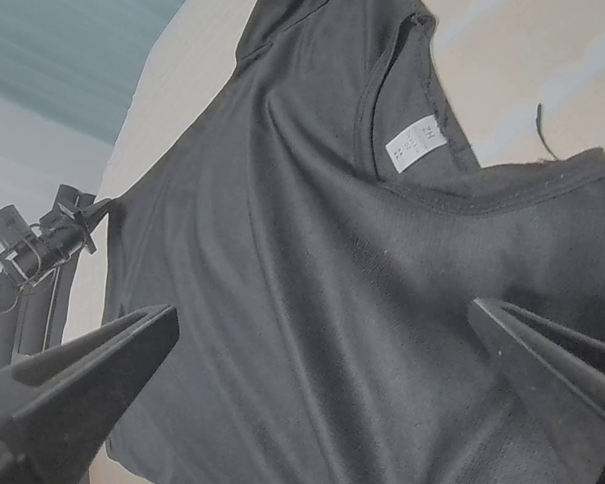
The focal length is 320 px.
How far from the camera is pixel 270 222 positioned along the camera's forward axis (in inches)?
9.18

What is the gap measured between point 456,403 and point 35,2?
234.0 centimetres

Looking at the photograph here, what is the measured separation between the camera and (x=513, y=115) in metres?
0.125

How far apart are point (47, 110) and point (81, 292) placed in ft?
6.834

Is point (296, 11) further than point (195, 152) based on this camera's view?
No

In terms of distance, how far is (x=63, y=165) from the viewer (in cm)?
201.2

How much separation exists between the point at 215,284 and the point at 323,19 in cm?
25.0

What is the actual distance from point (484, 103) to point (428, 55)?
0.159 feet

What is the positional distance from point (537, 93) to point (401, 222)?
0.092m

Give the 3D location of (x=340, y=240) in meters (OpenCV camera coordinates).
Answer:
(0.021, -0.001, 0.185)

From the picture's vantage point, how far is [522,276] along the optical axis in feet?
0.372

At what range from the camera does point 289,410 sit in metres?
0.188

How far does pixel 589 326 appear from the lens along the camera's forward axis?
0.092 meters

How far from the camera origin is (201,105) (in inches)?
17.36

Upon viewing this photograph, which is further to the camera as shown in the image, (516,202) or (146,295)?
(146,295)

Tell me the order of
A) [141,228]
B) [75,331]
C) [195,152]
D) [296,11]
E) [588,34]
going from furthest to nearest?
[75,331]
[141,228]
[195,152]
[296,11]
[588,34]

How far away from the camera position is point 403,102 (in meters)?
0.169

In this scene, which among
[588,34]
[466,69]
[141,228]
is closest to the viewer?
[588,34]

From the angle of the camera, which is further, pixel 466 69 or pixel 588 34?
pixel 466 69

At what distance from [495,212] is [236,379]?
200mm

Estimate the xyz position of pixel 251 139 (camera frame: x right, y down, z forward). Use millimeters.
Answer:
(-47, -90, 275)

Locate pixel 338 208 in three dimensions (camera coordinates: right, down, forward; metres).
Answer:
(0.022, -0.019, 0.190)

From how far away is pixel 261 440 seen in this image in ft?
0.652
